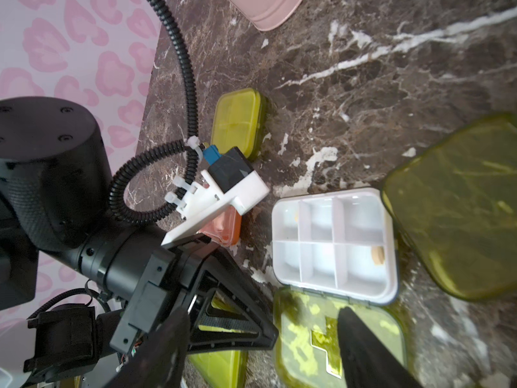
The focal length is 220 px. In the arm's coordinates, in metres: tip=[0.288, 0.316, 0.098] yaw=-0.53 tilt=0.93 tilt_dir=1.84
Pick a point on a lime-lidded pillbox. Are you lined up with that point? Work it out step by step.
Lime-lidded pillbox: at (240, 108)
Where the gripper would land if lowered straight down: (335, 287)
Offset right in the picture ≈ -0.097 m
Offset up in the picture ≈ 0.151 m
Picture right, in the arm's axes = (cos(yaw), sin(yaw)) = (cos(-0.53), sin(-0.53)) = (0.863, -0.506)
Picture up, in the arm's axes = (-sin(yaw), cos(yaw)) = (0.506, 0.863)
Move = offset right * picture right + offset up * picture up = -0.097 * (0.863, -0.506) + 0.151 * (0.506, 0.863) = (-0.007, 0.179) m
New position = tip + move = (0.288, 0.316) + (-0.007, 0.179) = (0.281, 0.495) m
Length of the move = sqrt((-0.007)^2 + 0.179^2) = 0.179 m
Lined up (within 0.02 m)? 0.179 >= 0.02, so no
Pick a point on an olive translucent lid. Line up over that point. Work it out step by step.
Olive translucent lid: at (479, 199)
Where the gripper would land if lowered straight down: (335, 287)
Offset right in the picture ≈ 0.073 m
Offset up in the picture ≈ 0.051 m
Picture right, in the arm's axes = (cos(yaw), sin(yaw)) = (cos(-0.53), sin(-0.53)) = (0.863, -0.506)
Picture up, in the arm's axes = (-sin(yaw), cos(yaw)) = (0.506, 0.863)
Move = offset right * picture right + offset up * picture up = 0.073 * (0.863, -0.506) + 0.051 * (0.506, 0.863) = (0.089, 0.007) m
New position = tip + move = (0.288, 0.316) + (0.089, 0.007) = (0.377, 0.323) m
Length of the move = sqrt(0.089^2 + 0.007^2) = 0.089 m
Lined up before moving (within 0.02 m)? 0.089 >= 0.02, so no
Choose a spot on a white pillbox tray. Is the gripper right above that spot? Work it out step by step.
White pillbox tray: at (328, 228)
Where the gripper would land if lowered straight down: (335, 287)
Offset right in the picture ≈ -0.004 m
Offset up in the picture ≈ 0.037 m
Picture right, in the arm's axes = (cos(yaw), sin(yaw)) = (cos(-0.53), sin(-0.53)) = (0.863, -0.506)
Picture up, in the arm's axes = (-sin(yaw), cos(yaw)) = (0.506, 0.863)
Move = offset right * picture right + offset up * picture up = -0.004 * (0.863, -0.506) + 0.037 * (0.506, 0.863) = (0.015, 0.034) m
New position = tip + move = (0.288, 0.316) + (0.015, 0.034) = (0.303, 0.350) m
Length of the move = sqrt(0.015^2 + 0.034^2) = 0.037 m
Lined up (within 0.02 m)? 0.037 >= 0.02, so no
